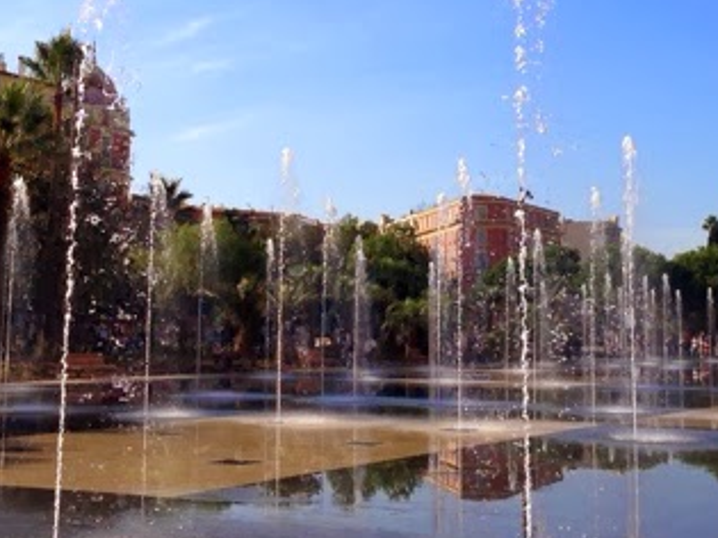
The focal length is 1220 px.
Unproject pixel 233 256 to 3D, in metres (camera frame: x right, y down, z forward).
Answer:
(-5.38, -0.55, 52.26)

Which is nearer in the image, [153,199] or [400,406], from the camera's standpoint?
[400,406]

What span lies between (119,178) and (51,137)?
947 centimetres

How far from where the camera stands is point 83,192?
45.4 m

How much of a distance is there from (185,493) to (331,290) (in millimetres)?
48502

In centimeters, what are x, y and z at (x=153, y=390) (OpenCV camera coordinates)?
(-561, 331, 3357)

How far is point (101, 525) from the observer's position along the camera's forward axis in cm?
1090

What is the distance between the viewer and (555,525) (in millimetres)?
11083

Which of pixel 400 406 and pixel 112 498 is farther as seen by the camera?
pixel 400 406

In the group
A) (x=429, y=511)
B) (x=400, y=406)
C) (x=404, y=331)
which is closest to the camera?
(x=429, y=511)

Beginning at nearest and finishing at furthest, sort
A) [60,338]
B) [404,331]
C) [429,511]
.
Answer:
[429,511] → [60,338] → [404,331]

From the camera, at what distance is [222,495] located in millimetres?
12862

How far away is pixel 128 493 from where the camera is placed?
12935mm

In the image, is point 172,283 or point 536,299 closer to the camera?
point 172,283

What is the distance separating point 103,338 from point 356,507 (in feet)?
130

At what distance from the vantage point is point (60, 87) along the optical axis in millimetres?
41812

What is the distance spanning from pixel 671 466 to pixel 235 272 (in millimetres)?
38002

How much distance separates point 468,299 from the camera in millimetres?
74996

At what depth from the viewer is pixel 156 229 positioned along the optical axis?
5184 cm

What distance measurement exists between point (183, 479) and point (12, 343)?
32.5m

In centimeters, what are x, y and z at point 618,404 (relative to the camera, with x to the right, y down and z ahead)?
(586, 304, 2787)

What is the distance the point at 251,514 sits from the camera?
11.6 m

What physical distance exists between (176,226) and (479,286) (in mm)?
26002
